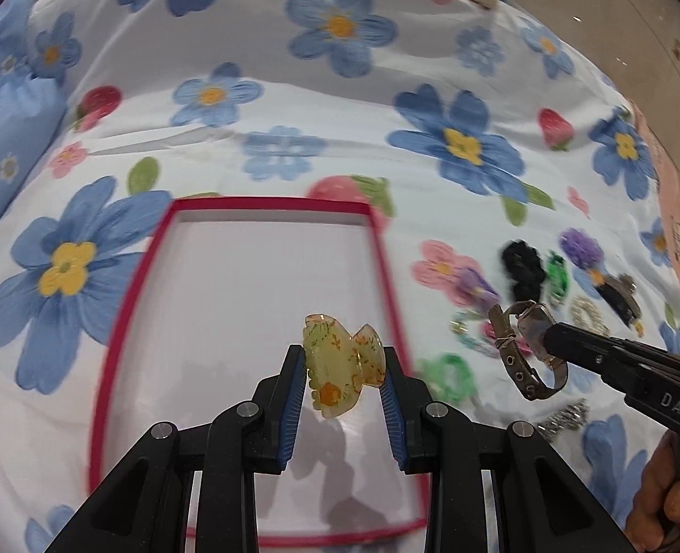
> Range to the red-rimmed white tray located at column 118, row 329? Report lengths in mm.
About 169 mm.
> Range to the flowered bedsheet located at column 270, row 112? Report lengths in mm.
About 376 mm.
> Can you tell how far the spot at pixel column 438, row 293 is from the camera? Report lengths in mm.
About 261 mm.
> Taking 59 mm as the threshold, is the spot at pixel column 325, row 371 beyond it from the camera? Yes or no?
Yes.
